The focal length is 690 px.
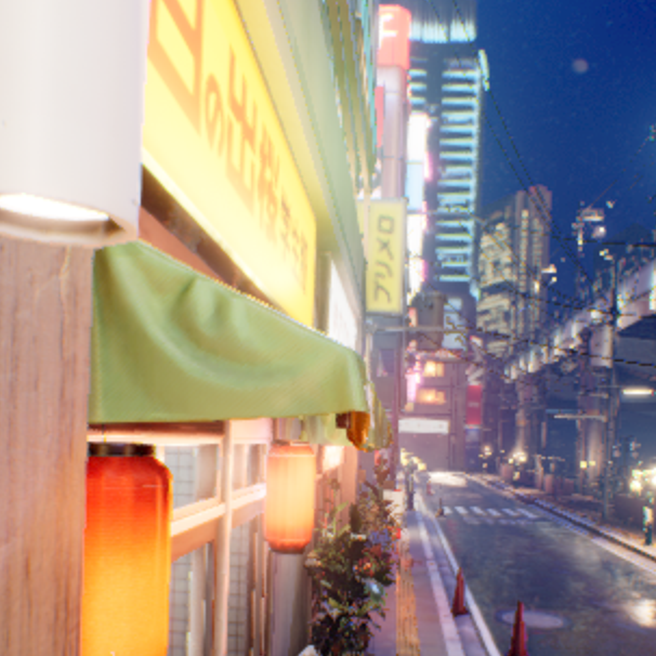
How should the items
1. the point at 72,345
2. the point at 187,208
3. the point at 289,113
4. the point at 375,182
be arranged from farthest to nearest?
the point at 375,182 → the point at 289,113 → the point at 187,208 → the point at 72,345

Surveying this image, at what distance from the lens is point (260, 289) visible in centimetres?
491

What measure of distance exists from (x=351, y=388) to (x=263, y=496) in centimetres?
429

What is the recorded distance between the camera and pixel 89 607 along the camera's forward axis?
6.36 ft

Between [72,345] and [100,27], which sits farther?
[72,345]

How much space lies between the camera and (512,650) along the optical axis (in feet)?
30.8

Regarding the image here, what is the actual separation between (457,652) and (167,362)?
8577mm

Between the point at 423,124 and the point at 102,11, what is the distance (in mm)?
54437

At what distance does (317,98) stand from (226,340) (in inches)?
204

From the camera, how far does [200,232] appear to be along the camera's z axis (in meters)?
3.57

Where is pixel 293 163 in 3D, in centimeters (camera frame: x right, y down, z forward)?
(-28, -133, 625)

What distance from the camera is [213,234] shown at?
12.1ft

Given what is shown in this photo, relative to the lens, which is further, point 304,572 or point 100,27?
point 304,572

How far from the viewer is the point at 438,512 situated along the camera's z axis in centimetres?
2796

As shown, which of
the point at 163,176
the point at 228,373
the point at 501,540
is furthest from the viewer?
the point at 501,540

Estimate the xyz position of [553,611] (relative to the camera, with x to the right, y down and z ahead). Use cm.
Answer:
(430, 542, 1236)

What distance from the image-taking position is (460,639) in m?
10.3

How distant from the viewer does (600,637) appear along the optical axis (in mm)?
10690

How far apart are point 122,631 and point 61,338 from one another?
89cm

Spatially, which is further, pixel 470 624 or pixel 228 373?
pixel 470 624

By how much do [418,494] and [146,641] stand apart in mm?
38440

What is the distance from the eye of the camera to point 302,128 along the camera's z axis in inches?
231

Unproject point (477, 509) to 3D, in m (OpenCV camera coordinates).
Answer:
(7.06, 8.66, 31.47)
